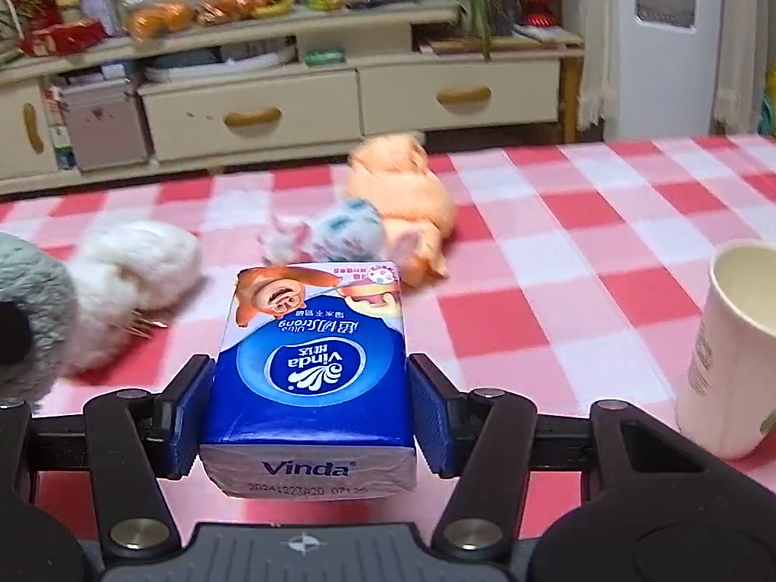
Question: With col = int(2 * x / width), which index would the paper cup near 742,345 get, column 0 or column 1?
Answer: column 1

Question: For a viewer looking at a mirror reflection of this photo, which item sits on the right-hand side, the paper cup near 742,345 or the blue tissue pack near 308,414?
Answer: the blue tissue pack

